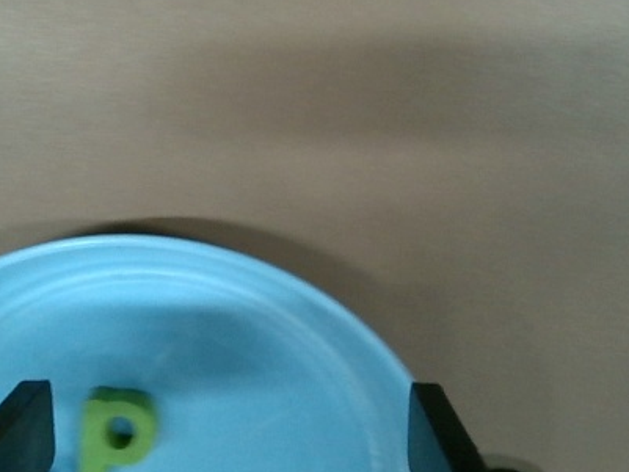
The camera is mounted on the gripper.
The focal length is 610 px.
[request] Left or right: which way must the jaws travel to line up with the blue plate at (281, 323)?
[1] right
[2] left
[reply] [1]
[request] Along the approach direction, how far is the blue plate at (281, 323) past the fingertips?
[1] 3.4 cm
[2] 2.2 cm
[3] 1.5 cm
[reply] [1]
